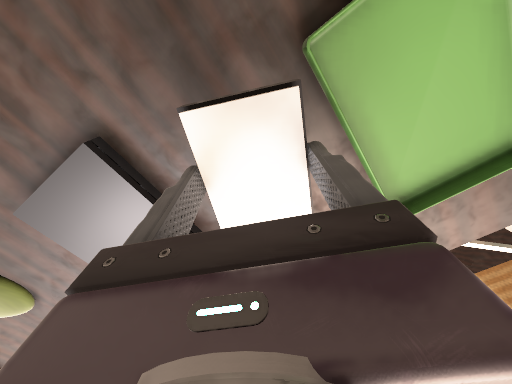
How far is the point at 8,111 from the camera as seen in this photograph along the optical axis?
278mm

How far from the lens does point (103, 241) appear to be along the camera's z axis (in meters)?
0.342

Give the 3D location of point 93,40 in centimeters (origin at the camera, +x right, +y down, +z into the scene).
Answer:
(-18.2, -16.9, 24.1)

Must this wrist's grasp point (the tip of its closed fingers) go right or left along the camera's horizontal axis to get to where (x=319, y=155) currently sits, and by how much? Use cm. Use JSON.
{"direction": "right", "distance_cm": 4.4}

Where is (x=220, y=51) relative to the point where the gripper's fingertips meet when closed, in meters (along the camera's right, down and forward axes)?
(-0.039, -0.139, 0.062)

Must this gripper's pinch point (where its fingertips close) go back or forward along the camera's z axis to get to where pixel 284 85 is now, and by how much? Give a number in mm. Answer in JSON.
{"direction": "back", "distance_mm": 36}

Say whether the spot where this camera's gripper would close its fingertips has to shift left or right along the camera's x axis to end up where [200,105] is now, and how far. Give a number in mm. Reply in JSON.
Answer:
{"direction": "left", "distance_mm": 38}

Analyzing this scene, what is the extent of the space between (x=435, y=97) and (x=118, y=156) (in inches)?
16.53

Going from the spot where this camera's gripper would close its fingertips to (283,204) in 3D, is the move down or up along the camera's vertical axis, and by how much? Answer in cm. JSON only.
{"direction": "down", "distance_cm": 3.2}

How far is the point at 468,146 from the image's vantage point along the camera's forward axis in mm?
295

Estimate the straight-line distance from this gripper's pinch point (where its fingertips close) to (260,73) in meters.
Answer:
0.140

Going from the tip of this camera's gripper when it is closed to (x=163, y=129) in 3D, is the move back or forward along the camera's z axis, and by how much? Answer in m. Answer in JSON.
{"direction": "forward", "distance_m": 0.104}

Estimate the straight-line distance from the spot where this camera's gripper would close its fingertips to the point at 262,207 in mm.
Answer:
36

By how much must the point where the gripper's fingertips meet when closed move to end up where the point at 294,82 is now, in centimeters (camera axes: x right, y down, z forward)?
(2.8, -5.3, -3.7)

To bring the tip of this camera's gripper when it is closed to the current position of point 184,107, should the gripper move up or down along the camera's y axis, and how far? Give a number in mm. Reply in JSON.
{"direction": "up", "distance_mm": 39}

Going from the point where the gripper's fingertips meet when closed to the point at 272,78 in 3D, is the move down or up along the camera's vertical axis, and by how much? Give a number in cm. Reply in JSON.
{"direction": "up", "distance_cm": 11.5}

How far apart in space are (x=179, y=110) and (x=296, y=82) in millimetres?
85

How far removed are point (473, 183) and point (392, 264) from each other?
36.2 cm

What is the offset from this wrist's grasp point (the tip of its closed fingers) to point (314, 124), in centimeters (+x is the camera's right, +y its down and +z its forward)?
(7.9, -6.8, 10.0)

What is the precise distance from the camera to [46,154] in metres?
0.306
